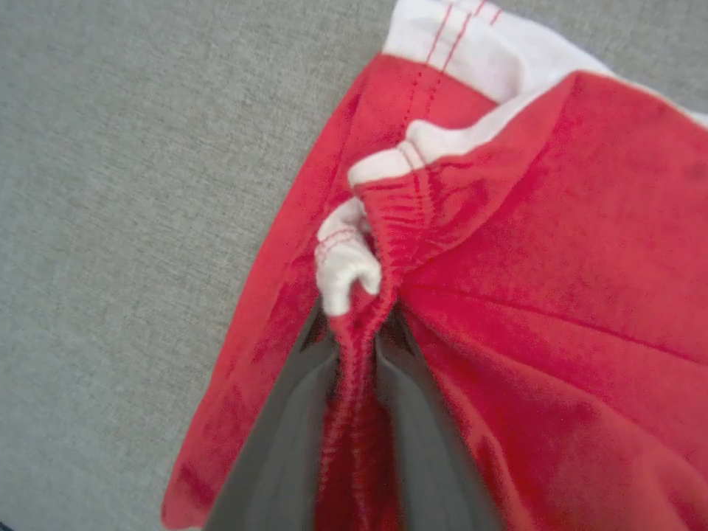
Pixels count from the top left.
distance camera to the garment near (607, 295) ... 11 cm.
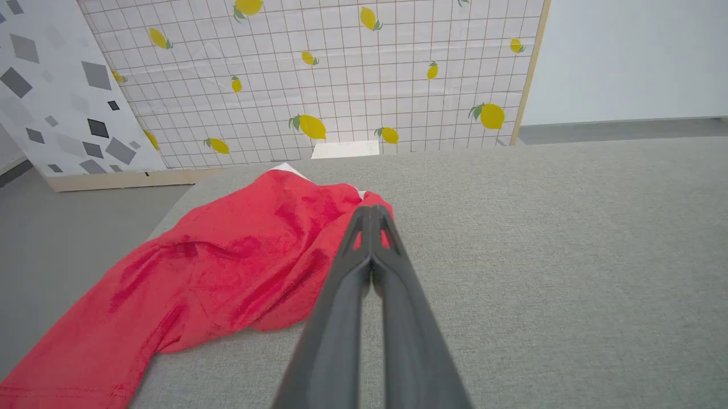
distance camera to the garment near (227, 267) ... 23 cm.
